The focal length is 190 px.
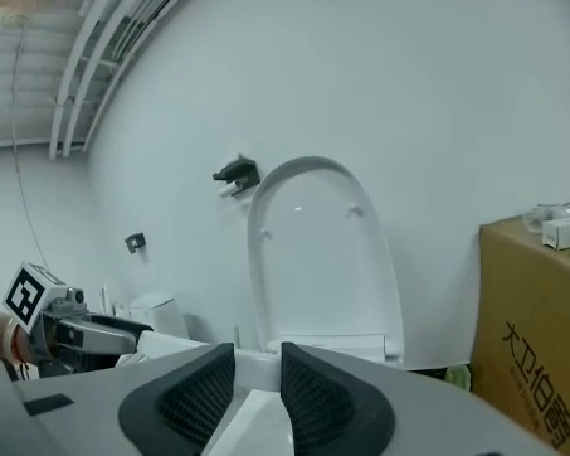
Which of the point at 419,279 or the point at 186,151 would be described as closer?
the point at 419,279

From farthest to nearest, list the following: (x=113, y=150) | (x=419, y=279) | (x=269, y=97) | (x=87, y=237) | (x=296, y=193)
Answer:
(x=87, y=237)
(x=113, y=150)
(x=269, y=97)
(x=419, y=279)
(x=296, y=193)

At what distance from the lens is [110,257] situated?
1.67 metres

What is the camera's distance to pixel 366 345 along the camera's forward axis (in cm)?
41.1

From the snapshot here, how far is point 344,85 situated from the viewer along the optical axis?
0.60 meters

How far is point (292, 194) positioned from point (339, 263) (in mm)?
227

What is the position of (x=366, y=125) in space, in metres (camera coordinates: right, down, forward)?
(0.279, -0.346, 0.602)

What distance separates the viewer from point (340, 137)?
64.2 centimetres

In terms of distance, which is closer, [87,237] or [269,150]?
[269,150]

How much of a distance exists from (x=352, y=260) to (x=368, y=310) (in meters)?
0.13

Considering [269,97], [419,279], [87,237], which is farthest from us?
[87,237]

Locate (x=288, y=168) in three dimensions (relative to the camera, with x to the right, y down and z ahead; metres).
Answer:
(0.012, -0.167, 0.531)

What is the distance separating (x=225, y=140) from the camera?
82.6 cm

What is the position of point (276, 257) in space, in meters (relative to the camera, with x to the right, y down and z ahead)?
(-0.025, 0.086, 0.551)

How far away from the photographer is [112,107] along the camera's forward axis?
1266 mm

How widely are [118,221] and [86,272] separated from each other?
840 millimetres

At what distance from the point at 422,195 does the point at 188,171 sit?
105.7 centimetres

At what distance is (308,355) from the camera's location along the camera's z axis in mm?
88

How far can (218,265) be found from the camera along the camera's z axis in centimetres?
95.7

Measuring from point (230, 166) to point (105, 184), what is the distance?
1818mm

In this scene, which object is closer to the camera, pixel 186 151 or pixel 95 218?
pixel 186 151

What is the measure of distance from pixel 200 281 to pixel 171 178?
654 millimetres

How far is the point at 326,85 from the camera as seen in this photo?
0.63m
